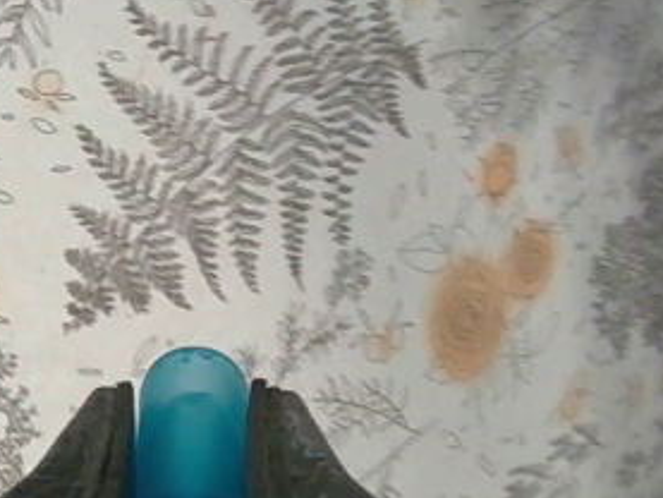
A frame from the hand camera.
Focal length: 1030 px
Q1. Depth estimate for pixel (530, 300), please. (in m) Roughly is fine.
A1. Approx. 0.41 metres

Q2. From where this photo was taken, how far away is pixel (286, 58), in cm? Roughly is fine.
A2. Approx. 32 centimetres

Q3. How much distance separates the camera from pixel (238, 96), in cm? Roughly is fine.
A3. Approx. 30 centimetres

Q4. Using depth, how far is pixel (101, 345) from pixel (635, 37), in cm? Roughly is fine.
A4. Approx. 28 centimetres

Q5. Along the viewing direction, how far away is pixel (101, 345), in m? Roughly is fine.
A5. Approx. 0.27 metres

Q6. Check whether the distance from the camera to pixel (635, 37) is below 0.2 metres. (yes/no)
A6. No

